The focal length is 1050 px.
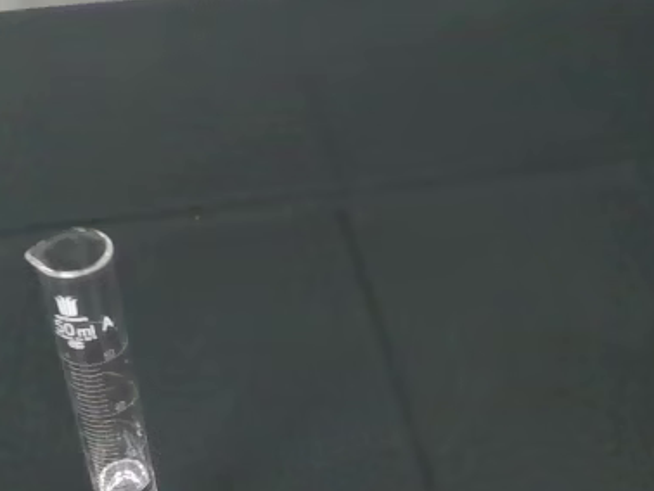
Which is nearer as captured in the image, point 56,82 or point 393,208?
point 393,208

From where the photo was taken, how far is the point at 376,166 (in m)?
0.746

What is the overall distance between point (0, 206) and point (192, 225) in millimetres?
136

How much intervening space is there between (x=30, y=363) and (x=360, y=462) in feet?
0.659

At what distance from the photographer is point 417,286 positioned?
645 millimetres

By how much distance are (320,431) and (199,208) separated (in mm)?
217

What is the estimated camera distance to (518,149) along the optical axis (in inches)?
29.85

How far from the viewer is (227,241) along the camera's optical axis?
68.3 centimetres

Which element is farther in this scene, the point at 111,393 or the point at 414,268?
the point at 414,268

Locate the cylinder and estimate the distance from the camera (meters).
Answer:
[108, 445], 0.417 meters

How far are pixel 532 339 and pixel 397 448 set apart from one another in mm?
114

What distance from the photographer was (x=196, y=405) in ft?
1.869

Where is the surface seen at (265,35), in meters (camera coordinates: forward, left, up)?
(0.900, 0.052, 0.178)

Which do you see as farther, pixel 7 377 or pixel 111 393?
pixel 7 377

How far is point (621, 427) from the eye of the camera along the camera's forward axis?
0.554 m

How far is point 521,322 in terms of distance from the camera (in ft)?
2.025

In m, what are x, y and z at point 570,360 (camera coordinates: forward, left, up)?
(0.593, -0.135, -0.064)

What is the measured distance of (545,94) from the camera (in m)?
0.816
